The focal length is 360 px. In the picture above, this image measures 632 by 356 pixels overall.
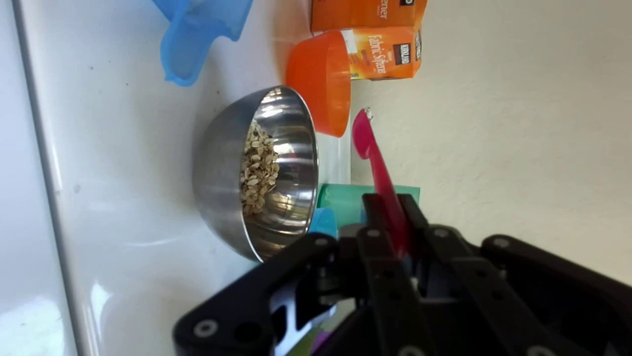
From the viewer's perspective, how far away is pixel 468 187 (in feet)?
2.406

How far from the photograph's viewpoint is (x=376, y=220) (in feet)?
0.455

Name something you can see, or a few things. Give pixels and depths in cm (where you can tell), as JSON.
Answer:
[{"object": "steel bowl", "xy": [217, 173], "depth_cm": 20.3}, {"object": "pink-red spoon", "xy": [384, 171]}]

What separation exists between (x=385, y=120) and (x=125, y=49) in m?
0.612

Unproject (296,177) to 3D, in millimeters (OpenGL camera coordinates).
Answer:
(-18, 2, -298)

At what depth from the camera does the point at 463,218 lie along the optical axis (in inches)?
29.48

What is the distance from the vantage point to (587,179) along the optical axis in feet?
2.197

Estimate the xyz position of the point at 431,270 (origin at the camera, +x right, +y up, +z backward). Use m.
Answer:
(0.037, -0.030, -0.120)

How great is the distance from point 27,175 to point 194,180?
8.8 centimetres

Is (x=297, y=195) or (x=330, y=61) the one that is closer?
(x=297, y=195)

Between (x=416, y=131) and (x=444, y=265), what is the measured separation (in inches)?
26.16

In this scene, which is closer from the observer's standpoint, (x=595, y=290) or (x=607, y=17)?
(x=595, y=290)

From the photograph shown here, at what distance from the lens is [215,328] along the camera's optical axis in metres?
0.084

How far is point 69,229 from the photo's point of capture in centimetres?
17.0

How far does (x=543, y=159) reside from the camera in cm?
68.4

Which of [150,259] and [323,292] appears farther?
[150,259]

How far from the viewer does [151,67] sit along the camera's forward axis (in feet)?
0.685

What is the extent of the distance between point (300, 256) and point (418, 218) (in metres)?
0.054
